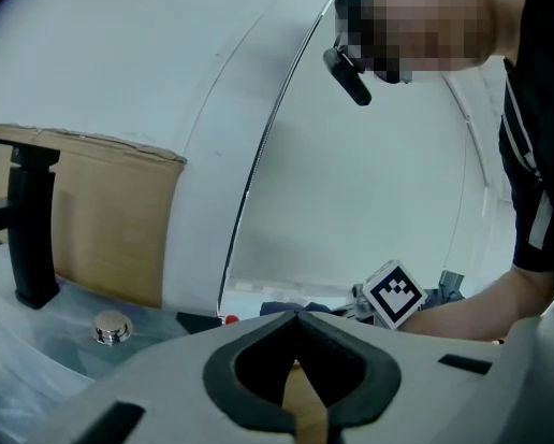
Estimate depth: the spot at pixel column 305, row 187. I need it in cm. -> It's about 49.7 cm away.
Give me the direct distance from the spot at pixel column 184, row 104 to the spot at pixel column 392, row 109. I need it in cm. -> Roughly 85.4 cm.
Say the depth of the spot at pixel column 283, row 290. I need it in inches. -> About 37.7 in from the camera.
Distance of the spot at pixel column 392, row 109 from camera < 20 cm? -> no
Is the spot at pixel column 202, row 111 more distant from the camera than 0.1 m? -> yes
